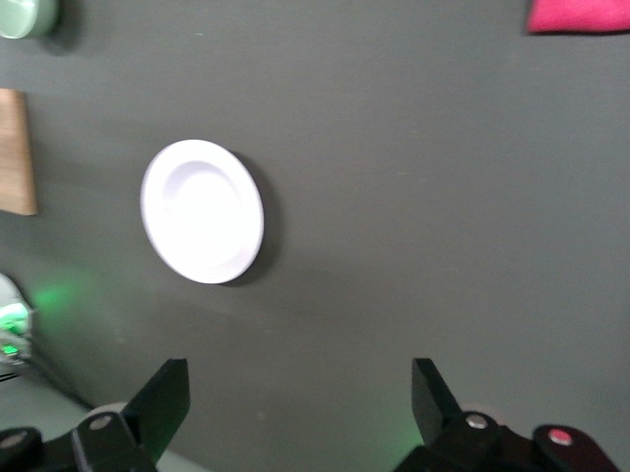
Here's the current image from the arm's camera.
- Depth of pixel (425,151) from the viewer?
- Close to 469 millimetres.
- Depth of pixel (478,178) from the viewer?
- Close to 454 millimetres.
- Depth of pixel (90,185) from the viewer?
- Close to 697 millimetres.
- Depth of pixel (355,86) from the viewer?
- Close to 482 millimetres.
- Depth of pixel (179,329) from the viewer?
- Close to 691 millimetres.
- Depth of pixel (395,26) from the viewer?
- Close to 449 millimetres.
